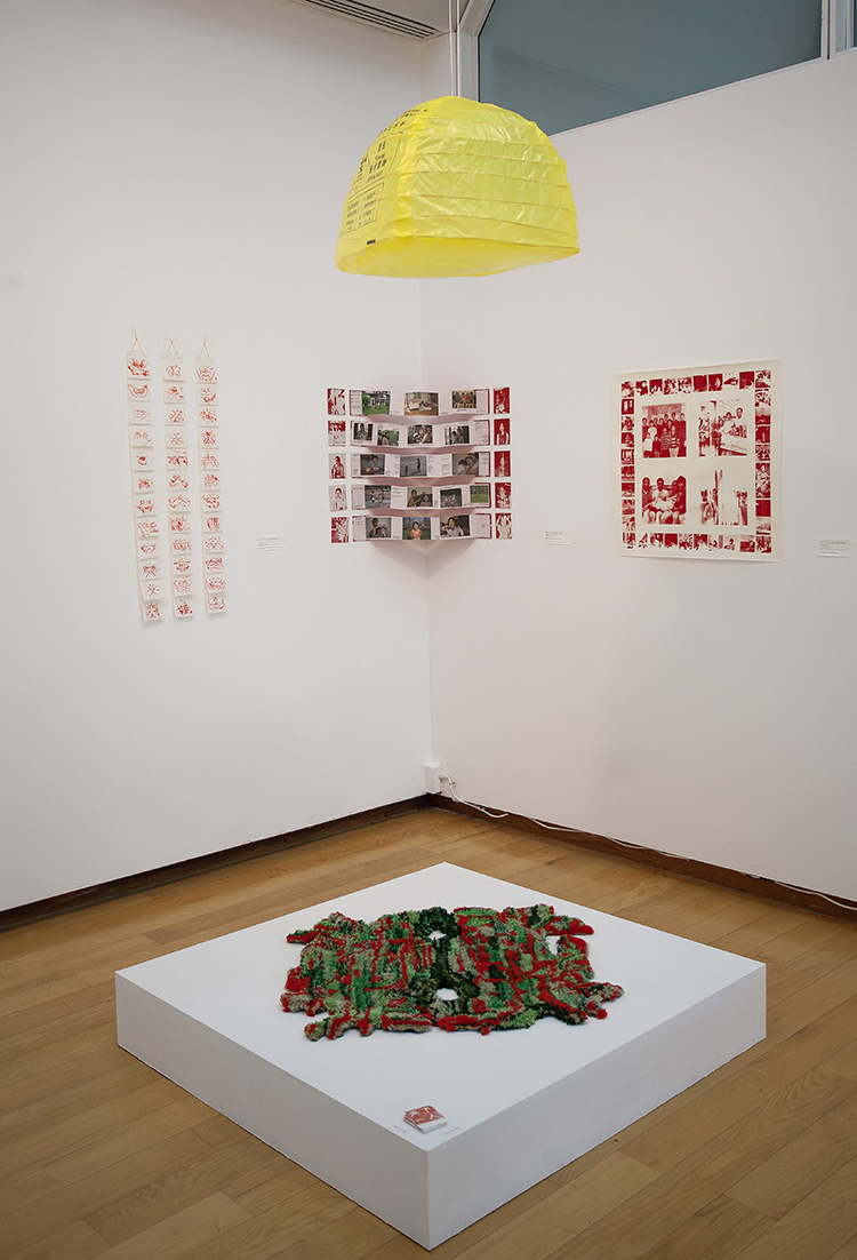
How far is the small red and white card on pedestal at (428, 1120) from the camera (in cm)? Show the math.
Endpoints: (403, 1119), (446, 1119)
True size ~ 9.2 cm
Size in the image = 446 - 403 = 43 px
Focal length ~ 1110 px
Depth = focal length * true size / size in the image = 1110 * 9.2 / 43 = 237.5 cm
